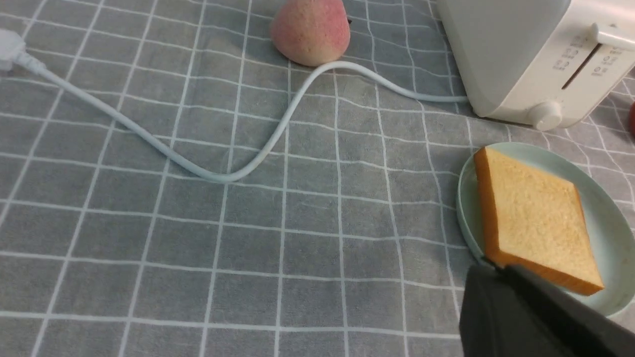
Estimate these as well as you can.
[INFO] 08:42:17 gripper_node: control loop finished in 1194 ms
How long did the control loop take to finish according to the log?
The control loop took 1194 ms to finish.

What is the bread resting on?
The bread is resting on a pale green plate.

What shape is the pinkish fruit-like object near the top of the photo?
Roughly round

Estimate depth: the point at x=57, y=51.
0.374 m.

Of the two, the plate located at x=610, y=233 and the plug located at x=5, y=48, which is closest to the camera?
The plug.

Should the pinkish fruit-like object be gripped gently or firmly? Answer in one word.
Gently

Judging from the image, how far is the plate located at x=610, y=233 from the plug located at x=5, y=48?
0.538 m.

